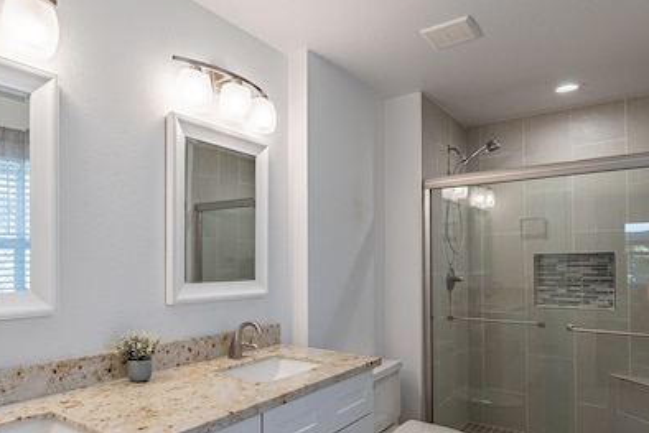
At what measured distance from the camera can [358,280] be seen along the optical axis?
2792 mm

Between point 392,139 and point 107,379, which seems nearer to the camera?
point 107,379

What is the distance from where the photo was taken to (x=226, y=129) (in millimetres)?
2010

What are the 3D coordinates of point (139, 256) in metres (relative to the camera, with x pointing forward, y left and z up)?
(1.63, 0.68, -0.14)

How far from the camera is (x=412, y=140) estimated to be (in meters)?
3.14

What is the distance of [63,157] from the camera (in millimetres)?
1421

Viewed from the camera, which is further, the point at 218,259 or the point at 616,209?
the point at 616,209

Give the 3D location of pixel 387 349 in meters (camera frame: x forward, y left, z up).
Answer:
(3.08, -0.40, -0.88)

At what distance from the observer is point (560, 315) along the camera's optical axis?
2.98 m

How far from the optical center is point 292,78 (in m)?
2.47

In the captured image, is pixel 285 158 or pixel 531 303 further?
pixel 531 303

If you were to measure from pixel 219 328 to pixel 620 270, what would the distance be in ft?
7.44

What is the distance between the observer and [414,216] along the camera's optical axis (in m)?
3.11

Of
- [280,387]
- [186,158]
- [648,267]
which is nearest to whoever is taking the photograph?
[280,387]

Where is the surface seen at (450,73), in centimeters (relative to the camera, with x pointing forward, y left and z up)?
(285, -69, 79)

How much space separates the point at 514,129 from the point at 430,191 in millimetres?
1081

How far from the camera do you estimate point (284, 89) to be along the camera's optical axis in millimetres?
2440

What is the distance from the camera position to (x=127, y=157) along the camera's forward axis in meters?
1.63

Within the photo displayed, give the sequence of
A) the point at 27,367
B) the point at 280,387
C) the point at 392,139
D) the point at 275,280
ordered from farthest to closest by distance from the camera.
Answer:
the point at 392,139, the point at 275,280, the point at 280,387, the point at 27,367

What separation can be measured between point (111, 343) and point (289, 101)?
1490 millimetres

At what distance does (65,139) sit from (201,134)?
22.6 inches

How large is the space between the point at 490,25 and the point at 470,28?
0.09 metres

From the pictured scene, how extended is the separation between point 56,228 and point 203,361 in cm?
81
